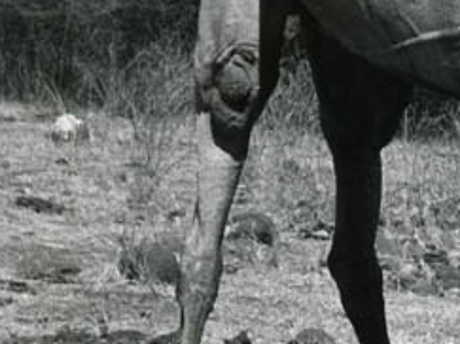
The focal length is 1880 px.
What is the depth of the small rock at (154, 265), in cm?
1028.1
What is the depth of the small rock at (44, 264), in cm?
1064.1
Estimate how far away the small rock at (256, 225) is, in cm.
1148.4
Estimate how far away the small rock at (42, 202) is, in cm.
1247.7
